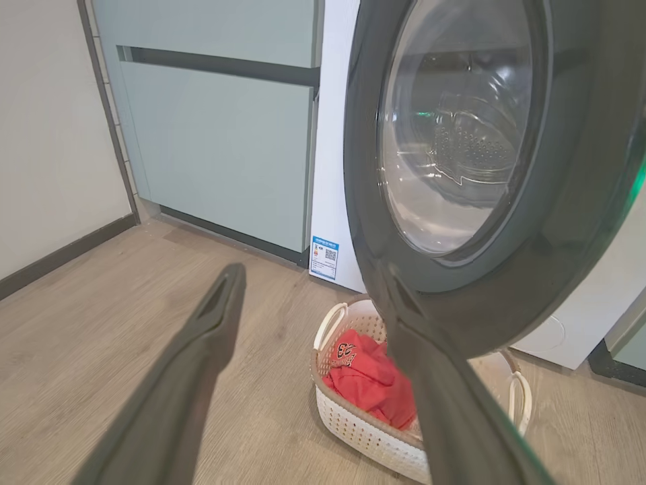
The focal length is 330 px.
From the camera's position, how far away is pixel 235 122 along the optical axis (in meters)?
0.698

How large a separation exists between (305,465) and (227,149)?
63.0 centimetres

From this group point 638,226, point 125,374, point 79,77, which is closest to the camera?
point 638,226

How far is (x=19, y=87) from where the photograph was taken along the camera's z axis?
2.168 feet

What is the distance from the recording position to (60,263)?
34.33 inches

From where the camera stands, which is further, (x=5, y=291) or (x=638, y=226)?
(x=5, y=291)

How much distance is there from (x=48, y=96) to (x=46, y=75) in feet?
0.151

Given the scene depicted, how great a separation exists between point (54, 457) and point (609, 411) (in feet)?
3.169

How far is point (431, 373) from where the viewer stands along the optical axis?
2.83 inches

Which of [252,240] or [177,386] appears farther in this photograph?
[252,240]

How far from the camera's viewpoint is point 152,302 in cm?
78.9

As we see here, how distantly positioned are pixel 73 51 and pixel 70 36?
0.101ft

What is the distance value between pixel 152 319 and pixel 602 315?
88.5 centimetres

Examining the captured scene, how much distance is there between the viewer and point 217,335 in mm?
78

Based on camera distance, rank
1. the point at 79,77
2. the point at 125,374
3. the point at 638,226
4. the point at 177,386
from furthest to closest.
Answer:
the point at 79,77 → the point at 125,374 → the point at 638,226 → the point at 177,386

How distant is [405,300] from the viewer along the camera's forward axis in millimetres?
90

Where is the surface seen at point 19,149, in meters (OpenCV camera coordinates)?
(-0.677, -0.206, 0.707)

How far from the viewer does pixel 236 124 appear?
699 millimetres

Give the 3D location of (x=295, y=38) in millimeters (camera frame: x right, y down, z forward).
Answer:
(-47, -345, 546)

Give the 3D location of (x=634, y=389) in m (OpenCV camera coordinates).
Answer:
(0.627, 0.296, 0.652)

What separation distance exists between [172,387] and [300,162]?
64.2 centimetres

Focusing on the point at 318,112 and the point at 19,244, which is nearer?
the point at 318,112

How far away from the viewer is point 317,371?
48.7cm
